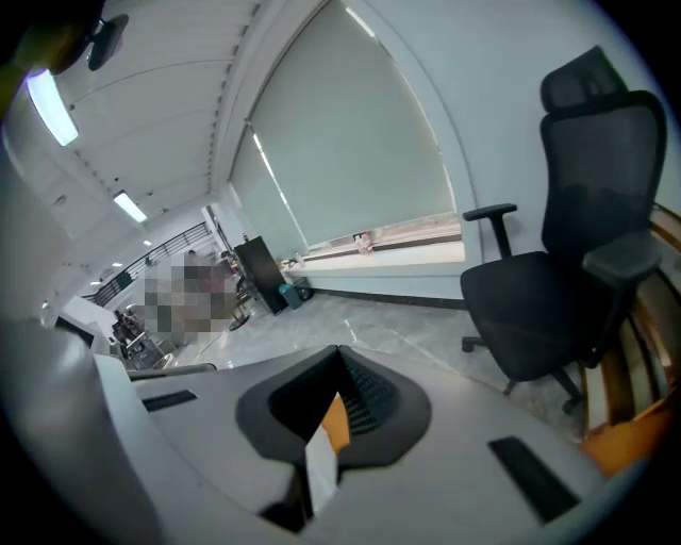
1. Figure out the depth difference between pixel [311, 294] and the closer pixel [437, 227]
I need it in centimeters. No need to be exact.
about 107cm
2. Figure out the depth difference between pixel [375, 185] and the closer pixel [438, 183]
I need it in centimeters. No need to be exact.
about 26cm
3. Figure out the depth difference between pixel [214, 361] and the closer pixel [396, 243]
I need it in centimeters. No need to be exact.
about 24cm
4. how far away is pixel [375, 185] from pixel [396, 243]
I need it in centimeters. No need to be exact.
about 49cm
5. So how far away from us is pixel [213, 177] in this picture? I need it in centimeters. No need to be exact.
about 248cm
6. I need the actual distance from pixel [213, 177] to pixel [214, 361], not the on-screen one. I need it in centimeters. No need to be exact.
about 333cm
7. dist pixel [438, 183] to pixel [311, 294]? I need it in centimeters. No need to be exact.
about 184cm
